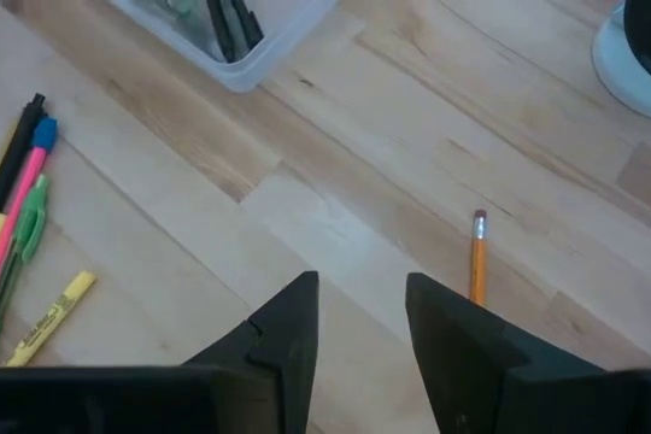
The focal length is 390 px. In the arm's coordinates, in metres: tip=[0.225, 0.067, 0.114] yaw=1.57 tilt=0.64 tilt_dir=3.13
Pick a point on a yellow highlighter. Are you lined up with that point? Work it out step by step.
Yellow highlighter: pixel (37, 336)
Where the gripper would land if it went straight down: (341, 312)
Gap right in the picture ~ -0.181 m
Gap up in the picture ~ -0.016 m
Picture right, in the arm's axes = (cos(yaw), sin(yaw)) = (cos(1.57), sin(1.57)) = (0.001, 1.000)
Picture up, in the arm's axes = (-sin(yaw), cos(yaw)) = (-1.000, 0.001)
Move = gap right * picture right + gap up * picture up = -0.181 * (0.001, 1.000) + (-0.016) * (-1.000, 0.001) = (0.016, -0.181) m
Goal = tip + move = (0.225, 0.067) + (0.016, -0.181) = (0.241, -0.114) m
Length of the move = sqrt(0.016**2 + (-0.181)**2) = 0.182 m
Lined up (within 0.02 m)? 0.182 >= 0.02, so no
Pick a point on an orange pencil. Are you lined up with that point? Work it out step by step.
Orange pencil: pixel (479, 224)
Where the gripper would land if it went straight down: (341, 312)
Gap right in the picture ~ 0.091 m
Gap up in the picture ~ 0.056 m
Picture right, in the arm's axes = (cos(yaw), sin(yaw)) = (cos(1.57), sin(1.57)) = (0.001, 1.000)
Picture up, in the arm's axes = (-sin(yaw), cos(yaw)) = (-1.000, 0.001)
Move = gap right * picture right + gap up * picture up = 0.091 * (0.001, 1.000) + 0.056 * (-1.000, 0.001) = (-0.056, 0.091) m
Goal = tip + move = (0.225, 0.067) + (-0.056, 0.091) = (0.169, 0.158) m
Length of the move = sqrt((-0.056)**2 + 0.091**2) = 0.107 m
Lined up (within 0.02 m)? 0.107 >= 0.02, so no
